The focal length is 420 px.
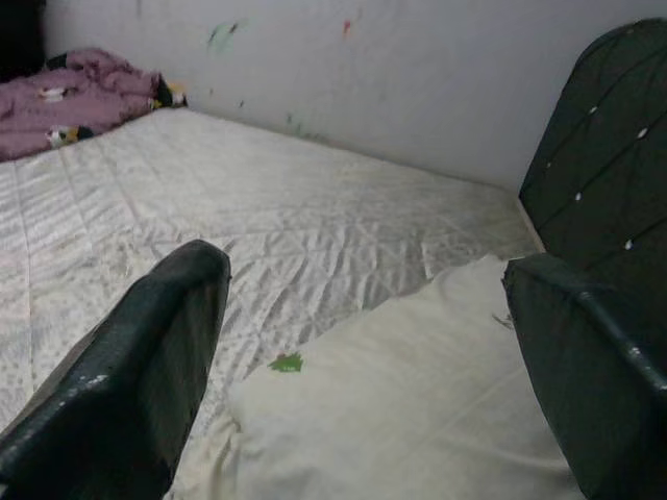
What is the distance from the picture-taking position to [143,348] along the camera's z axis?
61 millimetres

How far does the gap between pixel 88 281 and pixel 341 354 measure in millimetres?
464

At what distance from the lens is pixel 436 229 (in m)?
1.093

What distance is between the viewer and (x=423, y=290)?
62.4 centimetres

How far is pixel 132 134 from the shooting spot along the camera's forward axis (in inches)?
49.79

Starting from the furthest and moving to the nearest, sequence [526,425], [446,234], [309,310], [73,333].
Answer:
[446,234], [309,310], [73,333], [526,425]

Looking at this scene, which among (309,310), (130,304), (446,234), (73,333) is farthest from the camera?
(446,234)

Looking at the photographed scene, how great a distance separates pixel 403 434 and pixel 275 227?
63.2 centimetres

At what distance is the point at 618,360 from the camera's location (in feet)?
0.210

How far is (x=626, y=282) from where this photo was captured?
0.749 metres

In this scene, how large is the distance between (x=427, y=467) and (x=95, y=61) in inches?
67.07

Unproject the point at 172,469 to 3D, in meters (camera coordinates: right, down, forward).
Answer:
(-0.028, 0.040, 0.076)

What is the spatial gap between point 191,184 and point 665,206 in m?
0.975

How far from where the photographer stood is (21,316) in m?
0.607

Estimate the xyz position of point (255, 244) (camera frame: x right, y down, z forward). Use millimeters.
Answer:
(-155, -4, 877)

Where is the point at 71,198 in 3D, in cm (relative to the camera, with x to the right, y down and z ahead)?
(-54.8, -10.1, 89.7)

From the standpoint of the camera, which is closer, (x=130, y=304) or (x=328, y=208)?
(x=130, y=304)

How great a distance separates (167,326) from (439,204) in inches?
48.28

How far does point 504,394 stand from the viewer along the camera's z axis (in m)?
0.437

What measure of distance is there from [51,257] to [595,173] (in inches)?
43.74

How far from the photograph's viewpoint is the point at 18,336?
22.60 inches

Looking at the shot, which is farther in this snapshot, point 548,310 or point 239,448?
point 239,448
